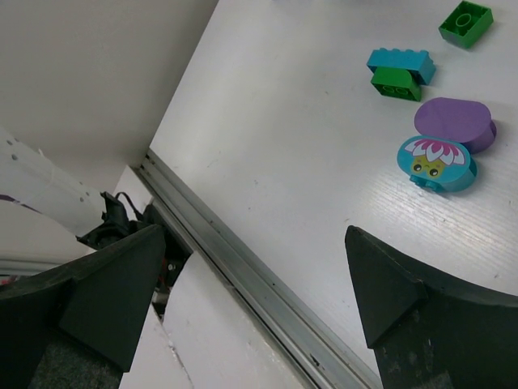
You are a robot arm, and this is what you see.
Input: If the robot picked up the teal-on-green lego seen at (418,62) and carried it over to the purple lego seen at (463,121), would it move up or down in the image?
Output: Down
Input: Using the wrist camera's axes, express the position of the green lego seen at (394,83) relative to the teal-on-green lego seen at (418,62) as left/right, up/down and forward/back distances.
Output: Left 0.7 inches, then down 0.6 inches, then forward 0.5 inches
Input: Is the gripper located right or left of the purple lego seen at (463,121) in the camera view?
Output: Left
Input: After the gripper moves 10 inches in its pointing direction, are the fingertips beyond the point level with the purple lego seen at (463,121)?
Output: Yes
